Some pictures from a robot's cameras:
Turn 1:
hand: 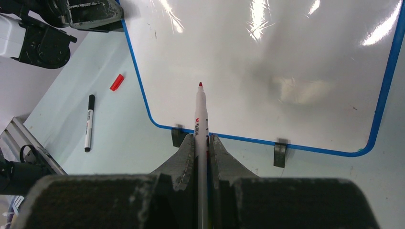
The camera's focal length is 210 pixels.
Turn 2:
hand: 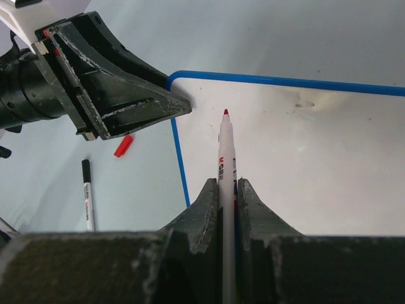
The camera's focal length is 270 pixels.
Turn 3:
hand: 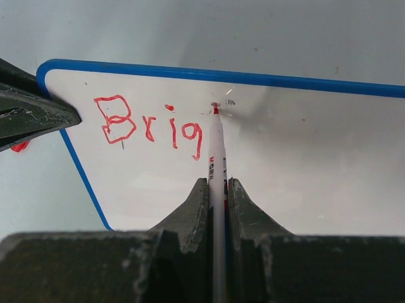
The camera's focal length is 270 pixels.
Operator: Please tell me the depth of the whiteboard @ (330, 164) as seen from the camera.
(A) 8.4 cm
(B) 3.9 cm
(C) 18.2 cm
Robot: C
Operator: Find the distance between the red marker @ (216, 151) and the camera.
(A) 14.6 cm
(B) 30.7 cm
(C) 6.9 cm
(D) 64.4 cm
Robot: A
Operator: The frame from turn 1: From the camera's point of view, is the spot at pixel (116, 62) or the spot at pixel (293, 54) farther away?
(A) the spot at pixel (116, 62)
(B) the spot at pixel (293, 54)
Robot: A
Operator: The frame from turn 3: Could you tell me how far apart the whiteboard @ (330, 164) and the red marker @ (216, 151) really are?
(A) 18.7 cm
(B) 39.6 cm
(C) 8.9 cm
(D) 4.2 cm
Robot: C
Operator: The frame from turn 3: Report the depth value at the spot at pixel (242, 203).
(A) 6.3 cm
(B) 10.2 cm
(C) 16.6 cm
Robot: B
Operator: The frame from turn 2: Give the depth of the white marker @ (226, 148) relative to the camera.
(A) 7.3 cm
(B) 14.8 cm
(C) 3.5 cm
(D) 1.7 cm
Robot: B
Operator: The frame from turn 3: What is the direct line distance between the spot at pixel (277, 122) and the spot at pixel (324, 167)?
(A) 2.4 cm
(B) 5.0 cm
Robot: B
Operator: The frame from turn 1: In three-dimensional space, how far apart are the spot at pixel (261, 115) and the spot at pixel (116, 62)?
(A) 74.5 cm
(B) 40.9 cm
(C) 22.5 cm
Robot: B
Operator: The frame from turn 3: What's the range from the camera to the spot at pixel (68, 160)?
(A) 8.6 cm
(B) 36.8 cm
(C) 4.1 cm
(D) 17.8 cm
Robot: B
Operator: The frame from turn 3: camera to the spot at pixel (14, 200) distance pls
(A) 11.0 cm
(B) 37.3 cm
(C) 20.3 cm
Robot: B
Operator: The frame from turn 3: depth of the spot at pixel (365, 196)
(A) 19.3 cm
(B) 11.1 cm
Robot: A
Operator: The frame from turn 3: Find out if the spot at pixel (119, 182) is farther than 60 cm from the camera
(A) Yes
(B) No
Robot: B
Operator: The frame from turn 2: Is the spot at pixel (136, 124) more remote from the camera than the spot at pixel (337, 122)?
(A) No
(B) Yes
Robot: B
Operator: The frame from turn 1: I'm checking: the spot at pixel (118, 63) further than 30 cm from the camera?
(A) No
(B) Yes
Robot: B
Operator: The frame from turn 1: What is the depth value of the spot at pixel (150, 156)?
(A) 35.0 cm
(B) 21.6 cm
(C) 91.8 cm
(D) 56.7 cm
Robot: A
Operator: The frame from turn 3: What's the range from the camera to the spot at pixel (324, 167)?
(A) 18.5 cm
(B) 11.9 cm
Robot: A
